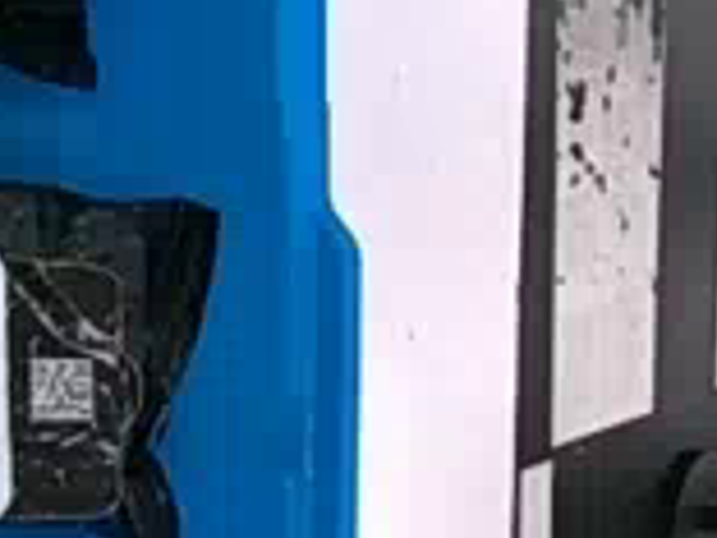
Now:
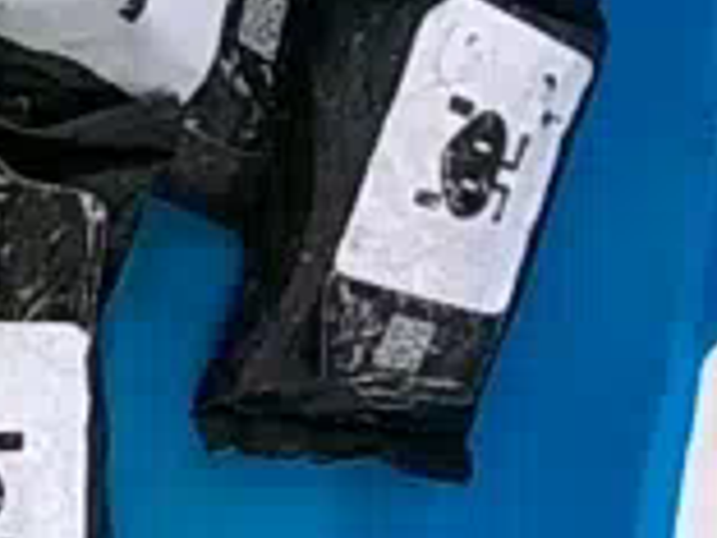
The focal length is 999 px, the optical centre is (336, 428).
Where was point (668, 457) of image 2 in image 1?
[305, 0]
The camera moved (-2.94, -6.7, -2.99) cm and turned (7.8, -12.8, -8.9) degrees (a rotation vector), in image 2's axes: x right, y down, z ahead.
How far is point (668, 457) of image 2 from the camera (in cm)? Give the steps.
In image 1: (305, 0)
Lens distortion: small
Corrected for the turn = (305, 0) rotated by (-7.8, 12.8, 8.9) degrees = (582, 162)
Disparity in y = 162 - 457 = -295 px
Pixels from centre = 162 - 428 = -266 px
Depth = (focal length × move down - pixels from centre × move ahead) / disparity = (999 × (-6.7) - (-266) × (-2.99)) / (-295) = (-6693.3 - 795.34) / (-295) = -7488.64 / (-295) = 25.4 cm
